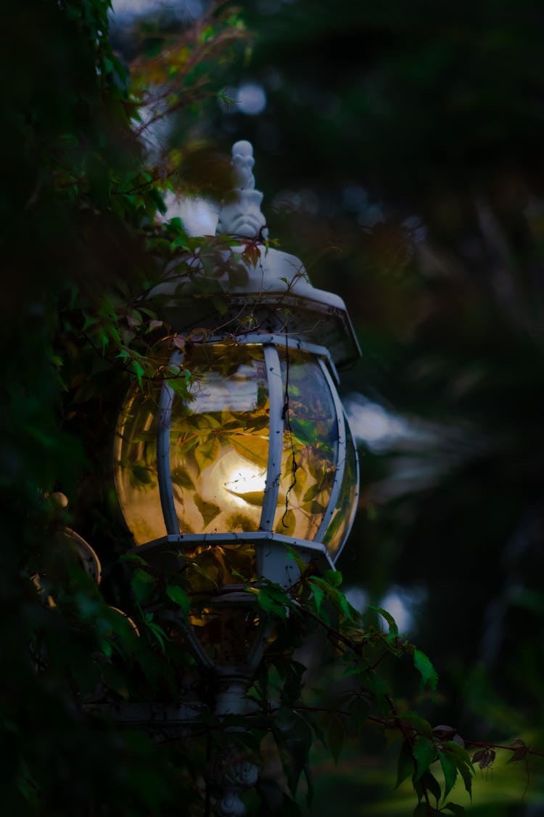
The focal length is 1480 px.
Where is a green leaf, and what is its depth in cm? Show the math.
Position in the image: (447, 772)
Edge pixels: (444, 752), (445, 798)
Size in pixels = sqrt((445 - 444)**2 + (798 - 752)**2) = 46 px
Physical size ~ 3.6 cm
Distance from the camera = focal length * physical size / size in pixels = 1480 * 3.6 / 46 = 115.8 cm
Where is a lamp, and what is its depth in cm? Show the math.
Position in the image: (244, 409)
Edge pixels: (228, 582), (251, 148)
Size in pixels = sqrt((251 - 228)**2 + (582 - 148)**2) = 435 px
Physical size ~ 35.9 cm
Distance from the camera = focal length * physical size / size in pixels = 1480 * 35.9 / 435 = 122.1 cm
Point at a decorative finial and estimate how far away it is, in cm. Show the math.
Position in the image: (244, 198)
Edge pixels: (243, 139), (243, 237)
Size in pixels = 237 - 139 = 98 px
Physical size ~ 8.8 cm
Distance from the camera = focal length * physical size / size in pixels = 1480 * 8.8 / 98 = 132.9 cm
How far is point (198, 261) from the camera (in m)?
1.285
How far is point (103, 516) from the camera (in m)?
1.378
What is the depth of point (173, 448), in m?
1.204
